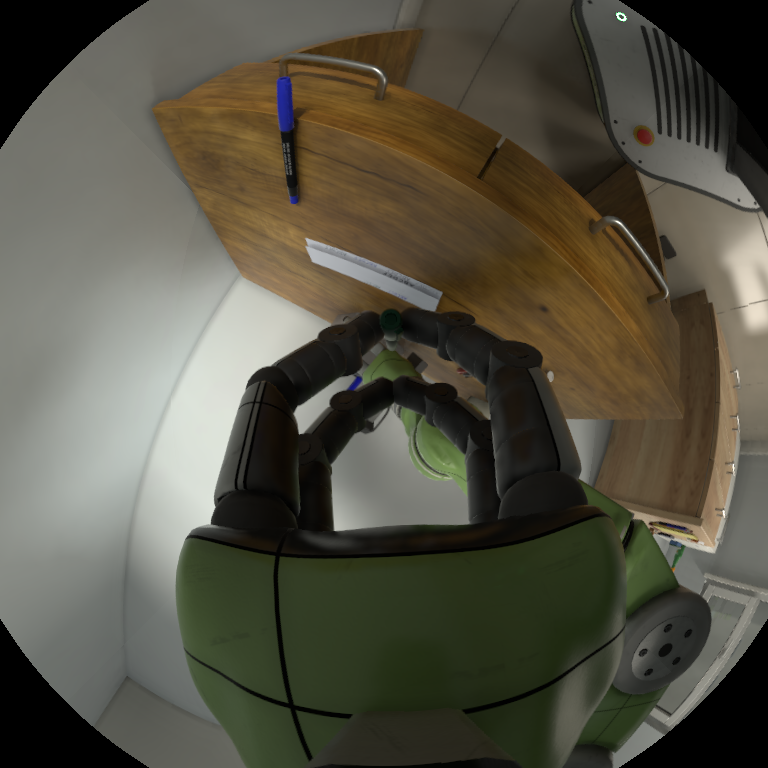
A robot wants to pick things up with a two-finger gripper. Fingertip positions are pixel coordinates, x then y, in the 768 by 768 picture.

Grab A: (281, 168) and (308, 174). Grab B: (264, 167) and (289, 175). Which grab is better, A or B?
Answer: A

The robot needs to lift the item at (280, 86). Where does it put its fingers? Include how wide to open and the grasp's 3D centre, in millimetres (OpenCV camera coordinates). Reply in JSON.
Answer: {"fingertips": [[277, 144], [306, 152]], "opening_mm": 32, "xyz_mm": [-76, -194, 154]}

